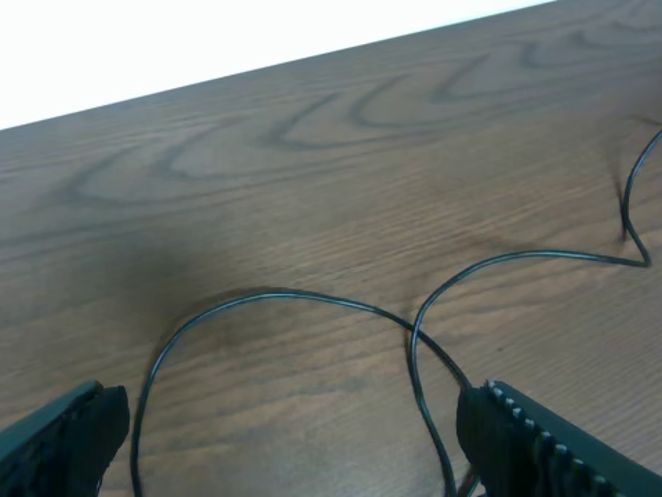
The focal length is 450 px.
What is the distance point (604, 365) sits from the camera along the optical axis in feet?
1.22

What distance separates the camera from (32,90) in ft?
1.31

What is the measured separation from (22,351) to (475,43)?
582 millimetres

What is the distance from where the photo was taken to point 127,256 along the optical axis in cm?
36.6

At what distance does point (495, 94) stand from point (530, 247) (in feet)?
0.66

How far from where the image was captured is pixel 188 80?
471mm

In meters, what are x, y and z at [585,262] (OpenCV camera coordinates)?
(0.229, 0.013, 0.421)

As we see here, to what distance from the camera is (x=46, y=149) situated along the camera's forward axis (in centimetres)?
40.9

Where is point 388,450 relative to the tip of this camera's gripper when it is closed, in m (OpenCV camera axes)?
(0.048, 0.109, 0.224)

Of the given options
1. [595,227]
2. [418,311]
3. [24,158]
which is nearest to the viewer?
[418,311]

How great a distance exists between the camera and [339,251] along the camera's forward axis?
1.293 feet

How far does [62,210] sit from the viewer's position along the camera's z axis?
0.38 m

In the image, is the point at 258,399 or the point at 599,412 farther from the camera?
the point at 599,412

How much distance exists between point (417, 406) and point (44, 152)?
403 millimetres

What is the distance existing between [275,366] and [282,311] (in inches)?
1.78

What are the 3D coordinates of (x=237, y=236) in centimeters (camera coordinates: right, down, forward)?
(-8.2, -1.0, 38.8)

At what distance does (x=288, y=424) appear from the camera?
12.52 inches

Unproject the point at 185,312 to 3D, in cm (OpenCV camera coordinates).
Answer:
(-11.6, 5.1, 34.8)

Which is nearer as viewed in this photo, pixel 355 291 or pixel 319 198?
pixel 355 291

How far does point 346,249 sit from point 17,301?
272 millimetres

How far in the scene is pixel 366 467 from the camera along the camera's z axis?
0.31 meters

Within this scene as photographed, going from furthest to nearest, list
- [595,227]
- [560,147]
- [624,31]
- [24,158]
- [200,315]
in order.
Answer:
[624,31] > [560,147] > [595,227] > [24,158] > [200,315]

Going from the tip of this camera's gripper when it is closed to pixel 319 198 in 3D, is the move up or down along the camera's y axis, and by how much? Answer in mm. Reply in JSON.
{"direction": "up", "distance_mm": 81}

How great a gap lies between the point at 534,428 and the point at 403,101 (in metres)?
0.47

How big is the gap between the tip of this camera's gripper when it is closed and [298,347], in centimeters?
25.7

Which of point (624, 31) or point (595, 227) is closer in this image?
point (595, 227)

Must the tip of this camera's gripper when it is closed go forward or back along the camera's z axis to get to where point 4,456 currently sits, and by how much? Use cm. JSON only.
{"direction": "back", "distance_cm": 3.8}
